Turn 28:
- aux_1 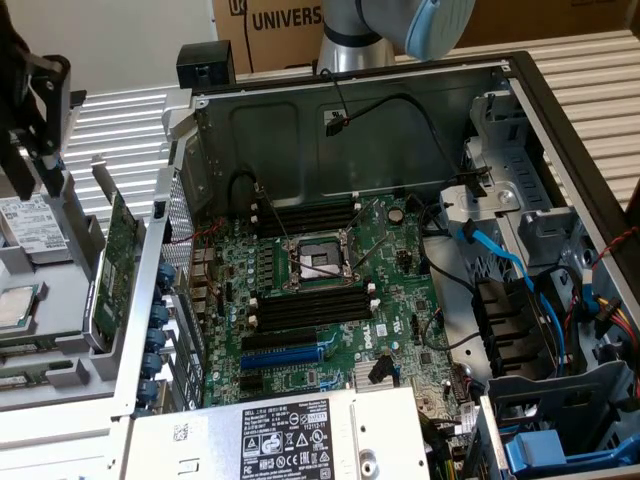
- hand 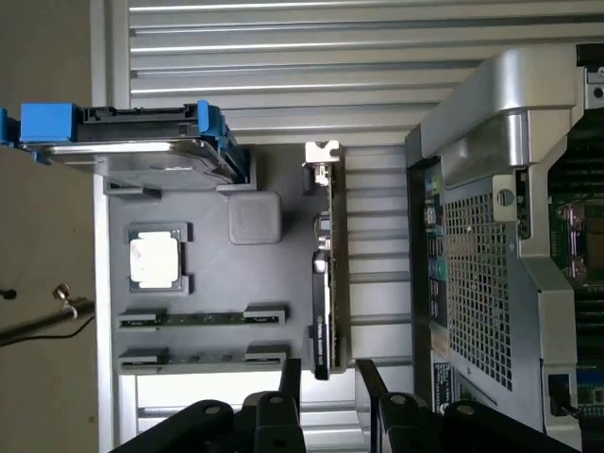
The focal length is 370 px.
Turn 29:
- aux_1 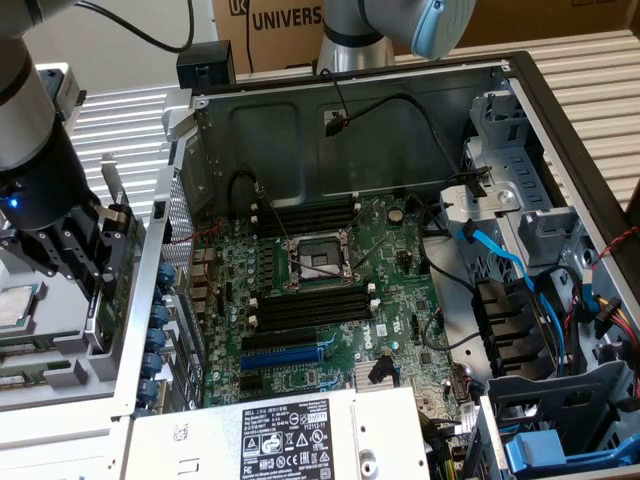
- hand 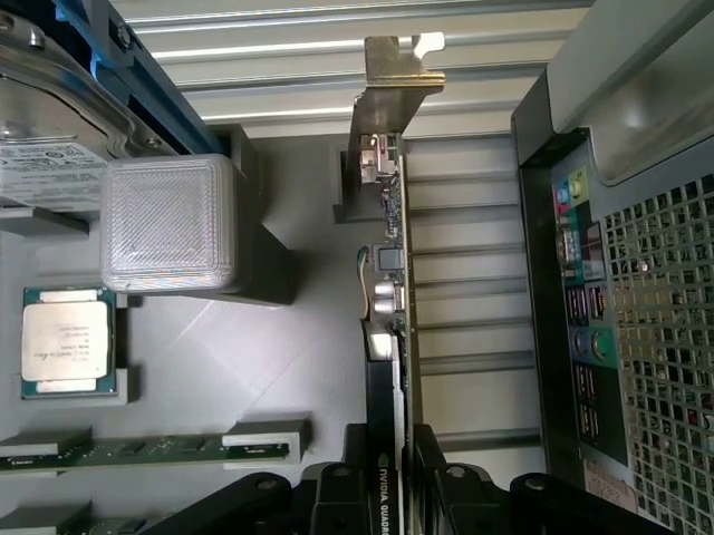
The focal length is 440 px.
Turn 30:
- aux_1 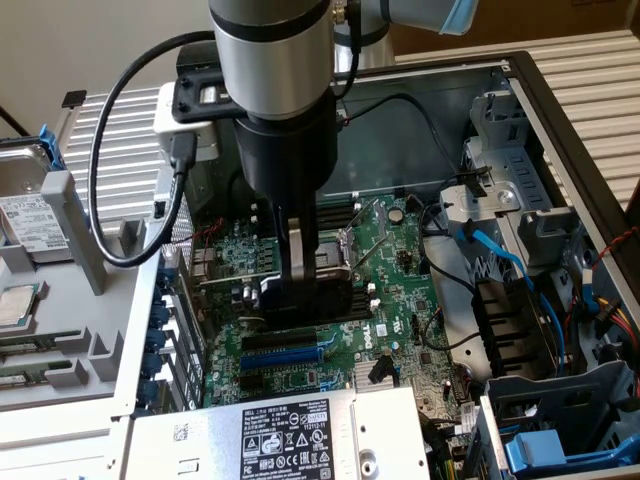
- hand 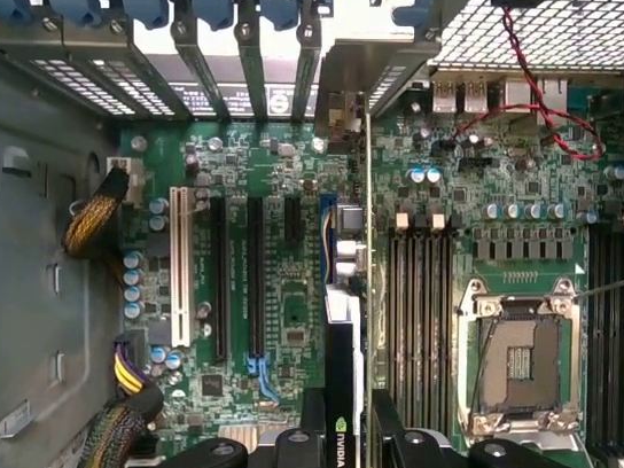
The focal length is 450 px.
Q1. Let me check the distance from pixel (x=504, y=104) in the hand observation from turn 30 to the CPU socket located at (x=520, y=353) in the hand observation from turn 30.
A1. The Euclidean distance from pixel (x=504, y=104) in the hand observation from turn 30 to the CPU socket located at (x=520, y=353) in the hand observation from turn 30 measures 14.6 cm.

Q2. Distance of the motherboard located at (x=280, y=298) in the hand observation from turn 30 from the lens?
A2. The distance from the camera to the motherboard located at (x=280, y=298) in the hand observation from turn 30 comes out to 26.0 cm.

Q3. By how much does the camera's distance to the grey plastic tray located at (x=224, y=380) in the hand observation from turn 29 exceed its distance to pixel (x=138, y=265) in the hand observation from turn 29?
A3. With pixel (x=138, y=265) in the hand observation from turn 29 set to zero depth, the grey plastic tray located at (x=224, y=380) in the hand observation from turn 29 sits at 13.4 cm.

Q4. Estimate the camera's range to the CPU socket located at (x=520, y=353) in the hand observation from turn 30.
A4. The range from the camera to the CPU socket located at (x=520, y=353) in the hand observation from turn 30 is 27.0 cm.

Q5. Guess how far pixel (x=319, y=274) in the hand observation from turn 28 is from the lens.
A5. Pixel (x=319, y=274) in the hand observation from turn 28 sits 26.3 cm from the camera.

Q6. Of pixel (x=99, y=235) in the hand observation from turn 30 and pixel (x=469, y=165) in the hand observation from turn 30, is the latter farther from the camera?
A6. Yes

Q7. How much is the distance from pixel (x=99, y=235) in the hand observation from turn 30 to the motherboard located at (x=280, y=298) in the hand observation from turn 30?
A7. distance from pixel (x=99, y=235) in the hand observation from turn 30 to the motherboard located at (x=280, y=298) in the hand observation from turn 30 is roughly 10.7 cm

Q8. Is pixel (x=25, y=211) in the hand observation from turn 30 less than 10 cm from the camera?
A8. No

